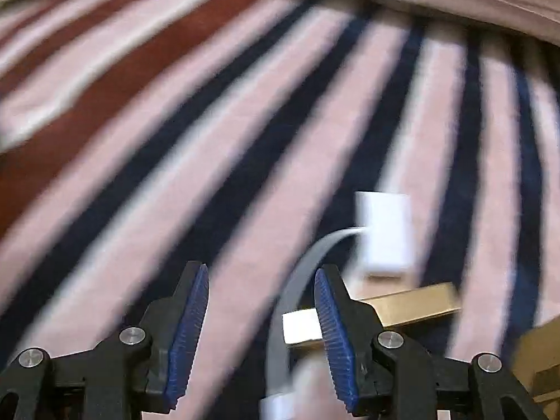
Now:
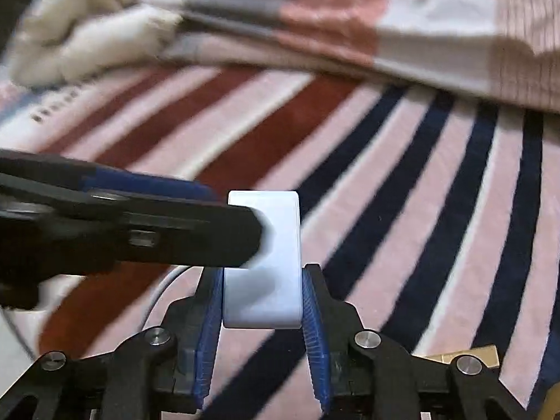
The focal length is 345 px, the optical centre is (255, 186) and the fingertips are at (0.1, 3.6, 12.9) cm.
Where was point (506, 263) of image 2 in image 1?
[451, 181]
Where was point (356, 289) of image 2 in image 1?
[257, 213]
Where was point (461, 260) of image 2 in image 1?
[394, 176]
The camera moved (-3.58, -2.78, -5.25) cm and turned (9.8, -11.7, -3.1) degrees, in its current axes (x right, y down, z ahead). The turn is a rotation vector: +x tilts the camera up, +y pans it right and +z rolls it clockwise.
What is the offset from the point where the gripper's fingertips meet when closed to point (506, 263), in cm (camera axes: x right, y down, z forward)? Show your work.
Same point in image 1: (451, 181)
Lens distortion: too large to triangulate
Estimated depth ≈ 23.8 cm
Right of the camera ≈ 22.0 cm
Down from the camera ≈ 6.7 cm
From the fingertips = (right, down, depth) - fingertips = (22.0, 6.7, 23.8) - (0.1, 3.6, 12.9) = (21.9, 3.1, 10.9) cm
Between the fingers? no
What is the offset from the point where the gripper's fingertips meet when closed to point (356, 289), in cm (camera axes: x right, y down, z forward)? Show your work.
Same point in image 1: (257, 213)
Lens distortion: too large to triangulate
Estimated depth ≈ 25.4 cm
Right of the camera ≈ 7.9 cm
Down from the camera ≈ 8.1 cm
From the fingertips = (right, down, depth) - fingertips = (7.9, 8.1, 25.4) - (0.1, 3.6, 12.9) = (7.8, 4.5, 12.5) cm
Between the fingers? no
